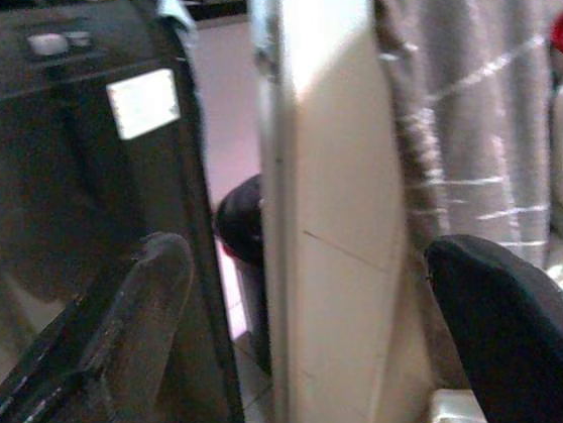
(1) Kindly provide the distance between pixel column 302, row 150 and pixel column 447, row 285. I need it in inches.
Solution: 16 inches
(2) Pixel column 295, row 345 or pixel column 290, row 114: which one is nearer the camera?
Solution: Pixel column 290, row 114
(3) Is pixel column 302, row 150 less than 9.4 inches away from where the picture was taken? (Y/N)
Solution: N
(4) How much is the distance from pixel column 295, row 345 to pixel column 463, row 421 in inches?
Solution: 20 inches
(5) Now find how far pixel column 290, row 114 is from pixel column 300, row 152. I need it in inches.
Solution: 2 inches
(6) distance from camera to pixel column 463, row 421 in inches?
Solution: 9 inches
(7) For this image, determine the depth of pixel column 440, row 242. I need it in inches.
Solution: 4 inches
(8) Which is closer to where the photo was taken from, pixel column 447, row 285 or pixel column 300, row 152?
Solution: Pixel column 447, row 285
